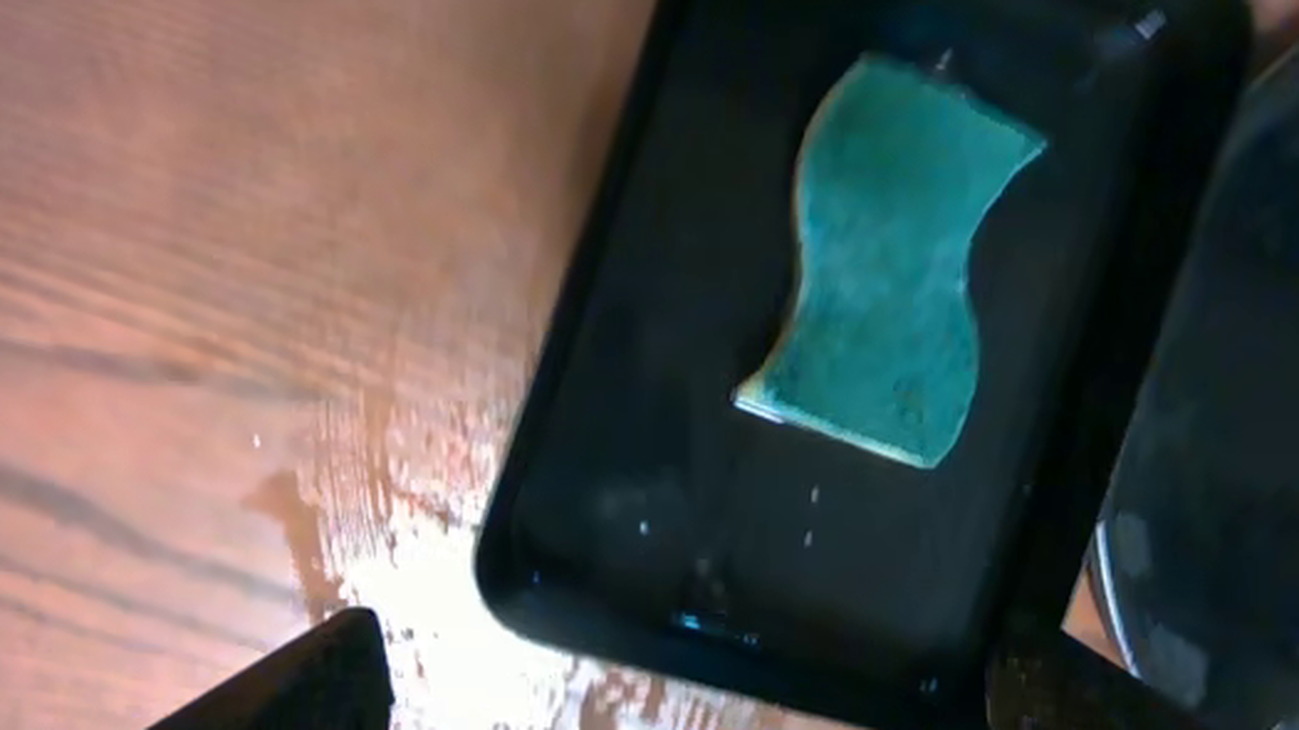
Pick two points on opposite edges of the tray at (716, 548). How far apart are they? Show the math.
Physical size ≈ 18.6 cm
Opposite edges: (595, 205), (1135, 385)
Apparent size = √((1135 − 595)² + (385 − 205)²) = 569 px
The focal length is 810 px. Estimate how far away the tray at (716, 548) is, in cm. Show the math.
Distance from the camera = focal length × physical size / apparent size = 810 × 18.6 / 569 = 26.5 cm
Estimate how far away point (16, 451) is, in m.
0.249
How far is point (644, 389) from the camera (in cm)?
27.2
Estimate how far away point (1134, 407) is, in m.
0.255
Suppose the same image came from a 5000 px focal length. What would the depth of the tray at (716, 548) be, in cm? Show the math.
Distance from the camera = focal length × physical size / apparent size = 5000 × 18.6 / 569 = 163.4 cm
